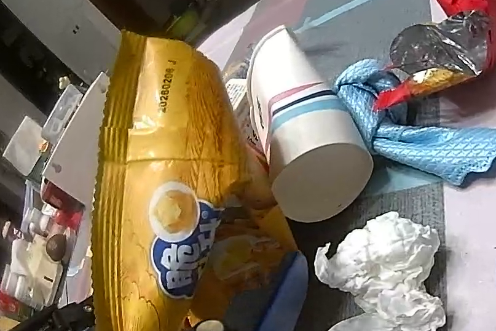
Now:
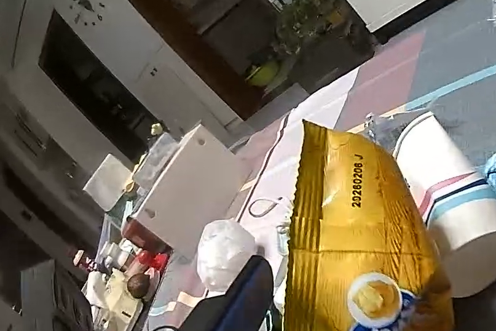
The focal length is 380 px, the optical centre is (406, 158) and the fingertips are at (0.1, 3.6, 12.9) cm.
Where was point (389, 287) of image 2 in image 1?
[187, 197]
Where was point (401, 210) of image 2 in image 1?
[207, 114]
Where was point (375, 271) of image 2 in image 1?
[174, 179]
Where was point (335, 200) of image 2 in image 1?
[145, 108]
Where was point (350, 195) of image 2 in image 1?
[157, 102]
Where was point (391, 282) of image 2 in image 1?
[189, 192]
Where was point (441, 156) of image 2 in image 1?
[288, 67]
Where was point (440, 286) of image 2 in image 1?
[261, 201]
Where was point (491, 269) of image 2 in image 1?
[343, 191]
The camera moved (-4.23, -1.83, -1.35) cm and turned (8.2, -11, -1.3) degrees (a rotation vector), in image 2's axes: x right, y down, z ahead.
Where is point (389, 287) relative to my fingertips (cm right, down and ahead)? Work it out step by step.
Same point in image 1: (187, 197)
Lens distortion: too large to triangulate
Depth by eye: about 12.7 cm
Right of the camera: about -0.6 cm
Down from the camera: about 4.5 cm
Offset = (right, down, depth) - fingertips = (-0.6, 4.5, 12.7) - (0.1, 3.6, 12.9) = (-0.7, 0.9, -0.2) cm
Between the fingers? yes
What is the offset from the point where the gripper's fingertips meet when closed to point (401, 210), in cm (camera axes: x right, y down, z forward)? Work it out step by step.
Same point in image 1: (207, 114)
Lens distortion: too large to triangulate
Depth by eye: about 14.3 cm
Right of the camera = (x - centre x) * depth / focal length = (401 - 406) * 14.3 / 380 = -0.2 cm
Down from the camera = (y - centre y) * depth / focal length = (210 - 158) * 14.3 / 380 = 2.0 cm
Offset = (right, down, depth) - fingertips = (-0.2, 2.0, 14.3) - (0.1, 3.6, 12.9) = (-0.3, -1.6, 1.4) cm
Between the fingers? no
